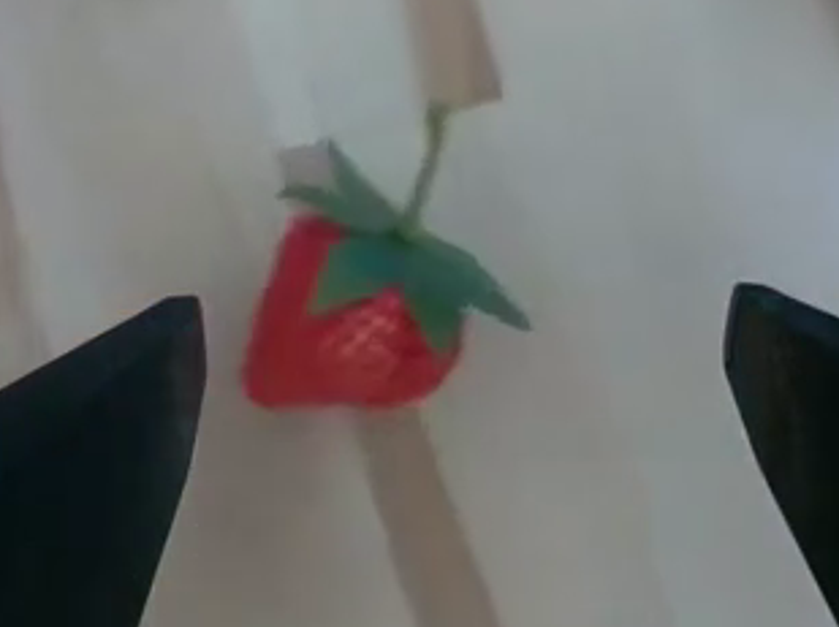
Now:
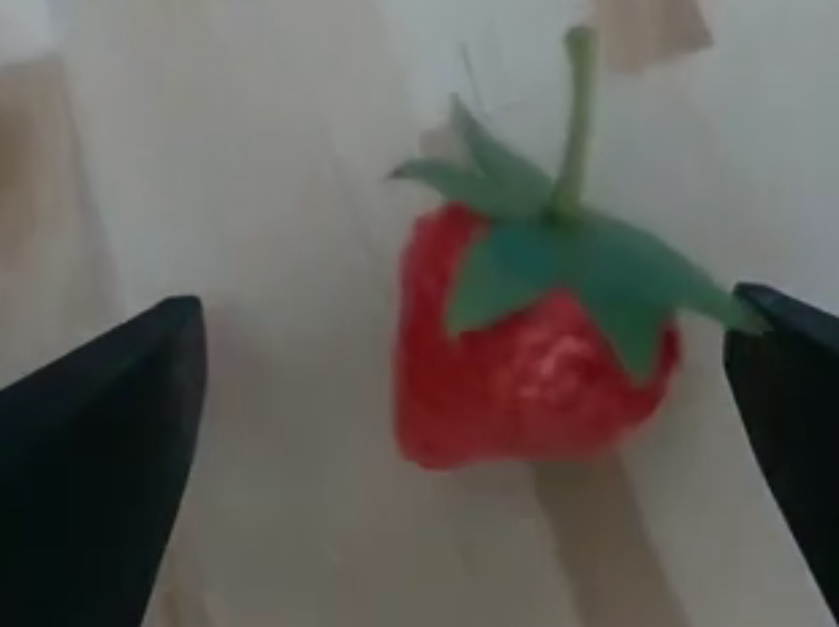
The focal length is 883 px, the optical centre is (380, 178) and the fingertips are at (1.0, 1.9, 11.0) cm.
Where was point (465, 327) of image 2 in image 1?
[319, 310]
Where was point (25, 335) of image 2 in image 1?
out of view
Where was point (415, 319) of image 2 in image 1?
[279, 301]
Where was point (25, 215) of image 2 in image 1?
out of view
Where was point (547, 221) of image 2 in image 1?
[392, 237]
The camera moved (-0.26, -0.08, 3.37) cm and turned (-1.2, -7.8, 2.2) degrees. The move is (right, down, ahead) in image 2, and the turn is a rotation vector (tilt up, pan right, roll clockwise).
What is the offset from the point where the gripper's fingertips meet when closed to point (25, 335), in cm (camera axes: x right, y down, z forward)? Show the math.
Match in image 1: out of view, so can't triangulate
Estimated depth ≈ 11.3 cm
Right of the camera = (x - centre x) · depth / focal length = (25 - 380) · 11.3 / 883 = -4.5 cm
Down from the camera = (y - centre y) · depth / focal length = (335 - 178) · 11.3 / 883 = 2.0 cm
Offset = (right, down, depth) - fingertips = (-4.5, 2.0, 11.3) - (1.0, 1.9, 11.0) = (-5.5, 0.1, 0.3) cm
Between the fingers? no
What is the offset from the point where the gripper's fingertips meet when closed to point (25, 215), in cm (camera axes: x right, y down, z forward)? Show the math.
Match in image 1: out of view, so can't triangulate
Estimated depth ≈ 11.6 cm
Right of the camera = (x - centre x) · depth / focal length = (25 - 380) · 11.6 / 883 = -4.7 cm
Down from the camera = (y - centre y) · depth / focal length = (215 - 178) · 11.6 / 883 = 0.5 cm
Offset = (right, down, depth) - fingertips = (-4.7, 0.5, 11.6) - (1.0, 1.9, 11.0) = (-5.7, -1.4, 0.6) cm
Between the fingers? no
